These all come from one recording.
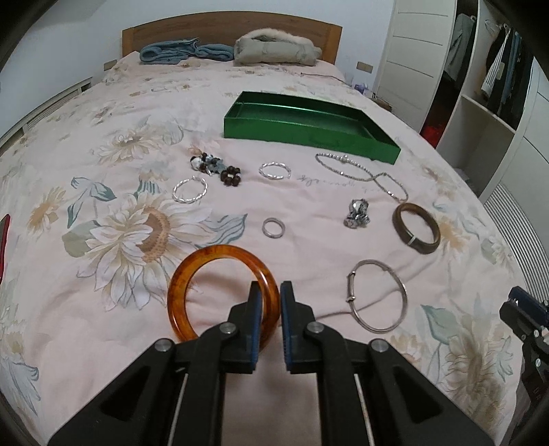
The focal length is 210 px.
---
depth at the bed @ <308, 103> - 44.0 cm
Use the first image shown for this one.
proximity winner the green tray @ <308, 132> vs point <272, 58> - the green tray @ <308, 132>
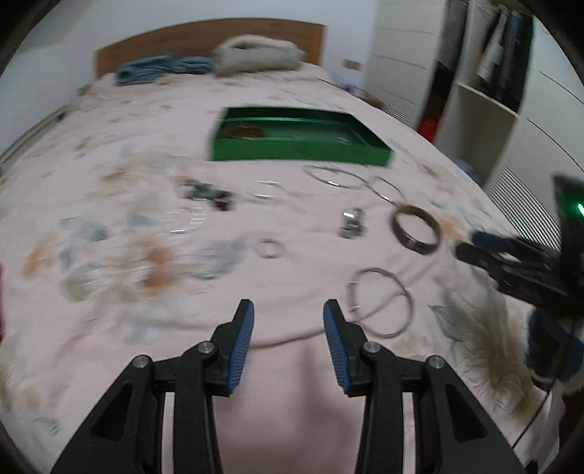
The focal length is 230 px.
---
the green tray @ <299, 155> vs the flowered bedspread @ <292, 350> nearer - the flowered bedspread
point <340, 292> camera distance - 18.6 cm
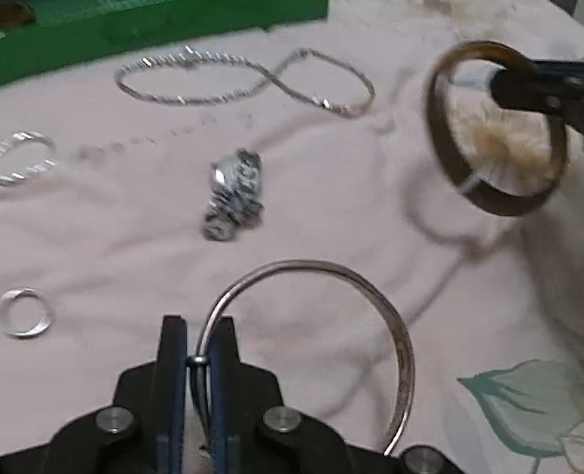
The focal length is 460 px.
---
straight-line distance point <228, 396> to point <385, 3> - 33.9 cm
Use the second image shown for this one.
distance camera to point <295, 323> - 16.3 cm
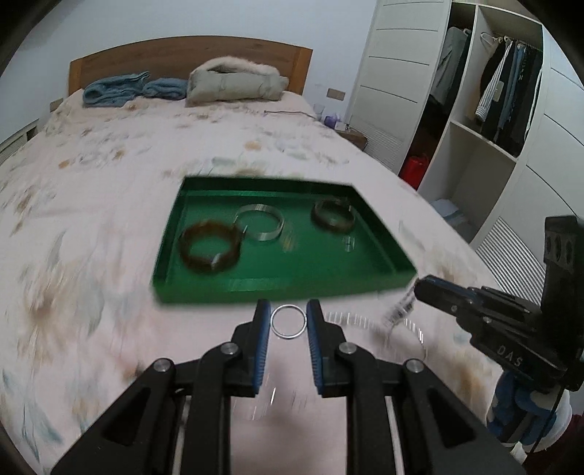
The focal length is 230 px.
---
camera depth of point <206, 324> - 18.7 cm
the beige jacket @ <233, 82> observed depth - 89.2 cm
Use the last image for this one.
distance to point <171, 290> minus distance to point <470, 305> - 6.3 cm
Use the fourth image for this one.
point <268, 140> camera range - 61.7 cm
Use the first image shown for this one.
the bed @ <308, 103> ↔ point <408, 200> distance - 34.0 cm
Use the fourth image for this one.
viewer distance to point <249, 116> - 86.6 cm
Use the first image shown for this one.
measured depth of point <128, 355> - 10.4 cm
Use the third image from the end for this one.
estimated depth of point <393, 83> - 126.8 cm
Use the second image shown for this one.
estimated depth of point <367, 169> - 33.6 cm
